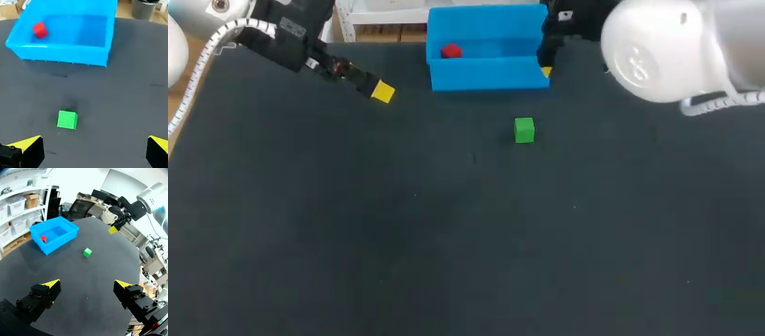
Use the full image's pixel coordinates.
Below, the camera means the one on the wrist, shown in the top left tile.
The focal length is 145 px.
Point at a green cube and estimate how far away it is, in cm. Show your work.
Location: (67, 120)
Endpoints: (57, 118), (77, 121)
Apparent size = sqrt((77 - 57)^2 + (121 - 118)^2) = 20 px
Physical size ≈ 3.6 cm
Distance from the camera = focal length * physical size / apparent size = 145 * 3.6 / 20 = 26.1 cm
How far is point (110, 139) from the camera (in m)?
0.25
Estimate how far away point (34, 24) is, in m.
0.34
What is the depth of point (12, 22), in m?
0.37
